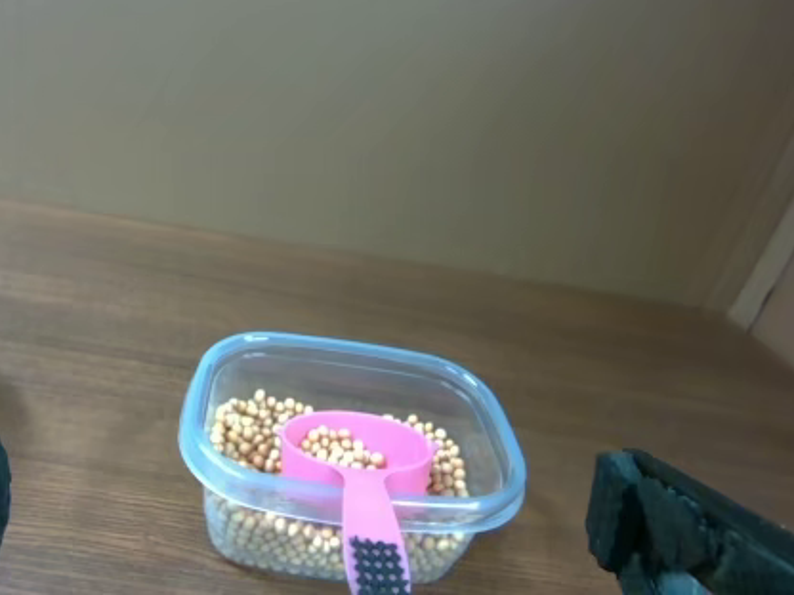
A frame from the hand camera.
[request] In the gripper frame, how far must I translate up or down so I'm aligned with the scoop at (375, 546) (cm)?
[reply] down 10.7 cm
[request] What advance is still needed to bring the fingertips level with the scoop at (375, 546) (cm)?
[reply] around 7.7 cm
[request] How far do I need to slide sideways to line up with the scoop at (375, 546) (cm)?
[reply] right 2.1 cm
